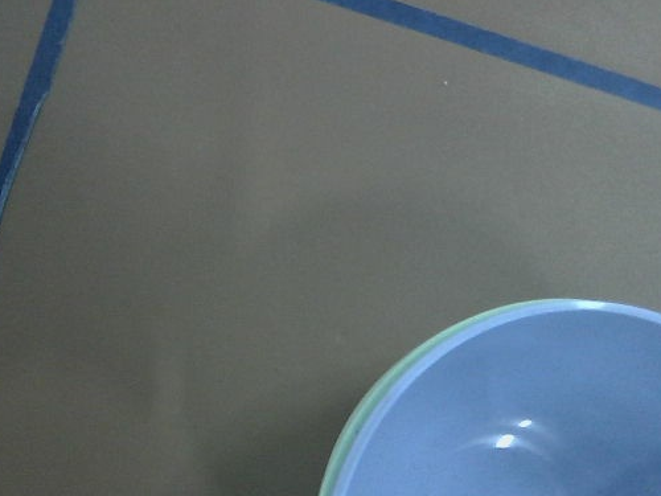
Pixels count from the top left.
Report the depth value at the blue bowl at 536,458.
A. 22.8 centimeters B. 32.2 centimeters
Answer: A.
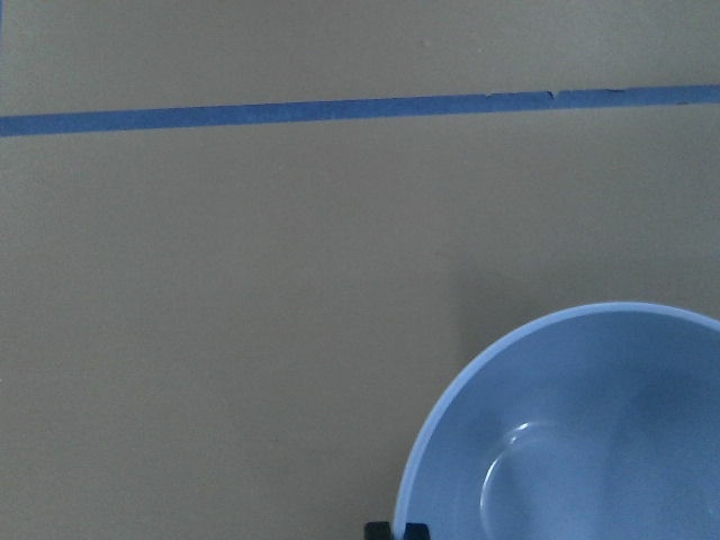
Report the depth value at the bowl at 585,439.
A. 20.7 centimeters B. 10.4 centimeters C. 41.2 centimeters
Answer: A.
